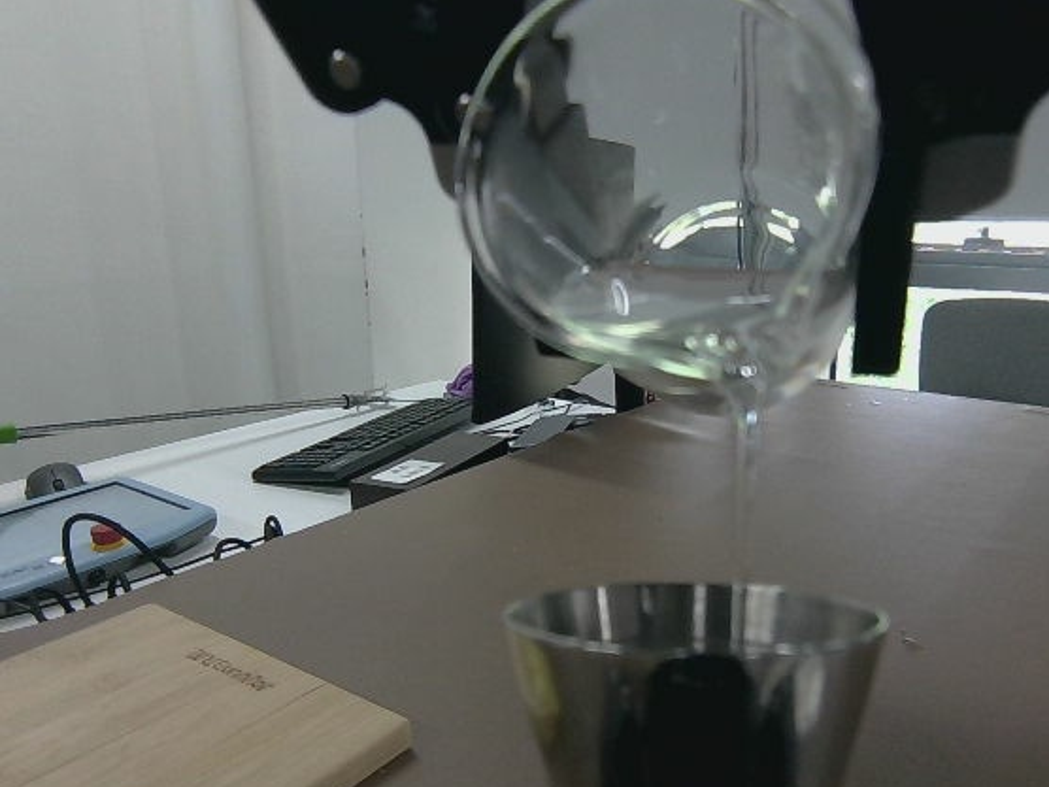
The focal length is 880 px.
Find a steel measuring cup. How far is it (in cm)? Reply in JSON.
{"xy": [693, 752], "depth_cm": 9.0}
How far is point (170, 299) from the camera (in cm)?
260.8
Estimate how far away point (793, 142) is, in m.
0.10
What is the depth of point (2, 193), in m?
2.21
